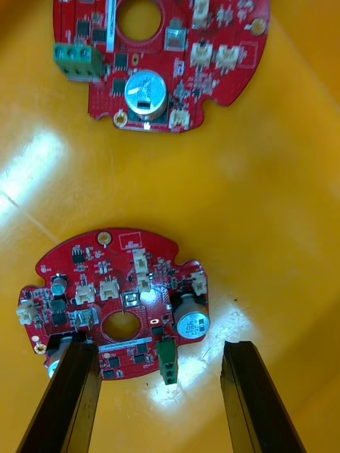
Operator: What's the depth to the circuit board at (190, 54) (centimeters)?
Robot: About 11.5 centimeters
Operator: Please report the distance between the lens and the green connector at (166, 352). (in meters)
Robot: About 0.143 meters
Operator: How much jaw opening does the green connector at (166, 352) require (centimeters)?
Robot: About 1.0 centimeters
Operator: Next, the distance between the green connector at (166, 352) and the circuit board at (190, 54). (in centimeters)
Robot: About 14.1 centimeters
